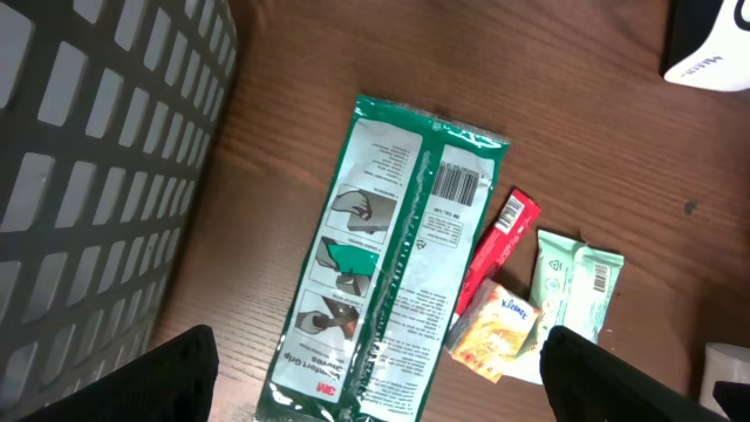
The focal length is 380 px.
### Could a parallel gripper set to 56 millimeters close around the barcode at [457, 181]? Reply YES or NO.
YES

### What depth would a depth sensor at the camera report for the barcode at [457, 181]? (in millimeters) No need to be exact. Just the number.
328

### In this picture, how far from the camera is the green packet at [353, 367]? (in millimeters) No need to be exact. Just the number.
319

